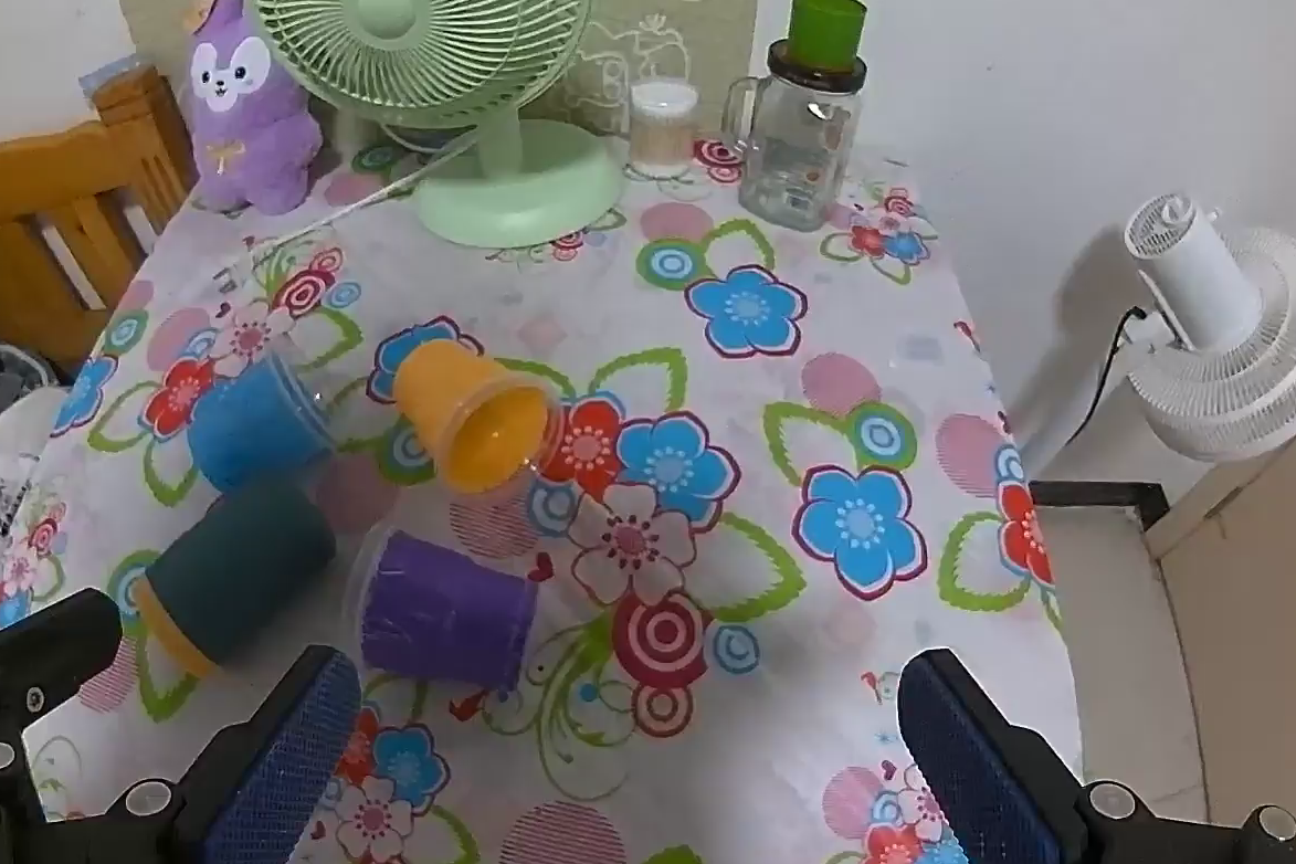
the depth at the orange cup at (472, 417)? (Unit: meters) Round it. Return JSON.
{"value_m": 0.36}
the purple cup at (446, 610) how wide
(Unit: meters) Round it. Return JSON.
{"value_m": 0.07}
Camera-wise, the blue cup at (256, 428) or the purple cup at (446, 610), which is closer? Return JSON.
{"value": "purple cup"}
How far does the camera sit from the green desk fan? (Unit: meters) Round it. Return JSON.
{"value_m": 0.30}
